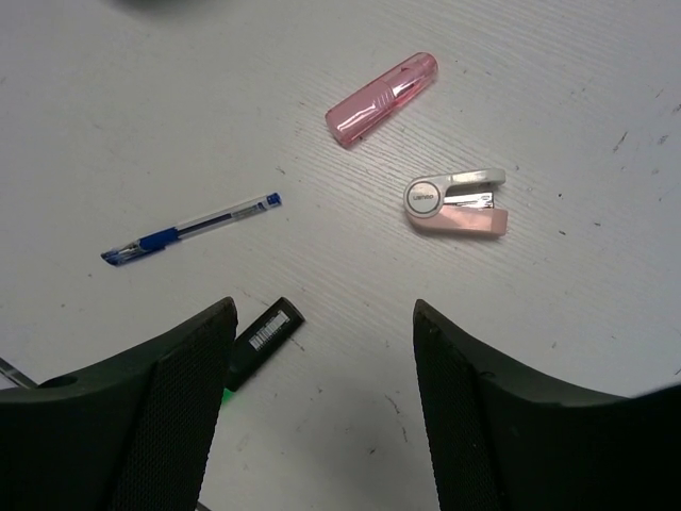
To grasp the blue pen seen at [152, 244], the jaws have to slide left.
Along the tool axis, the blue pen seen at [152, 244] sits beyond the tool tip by 5.0 inches.
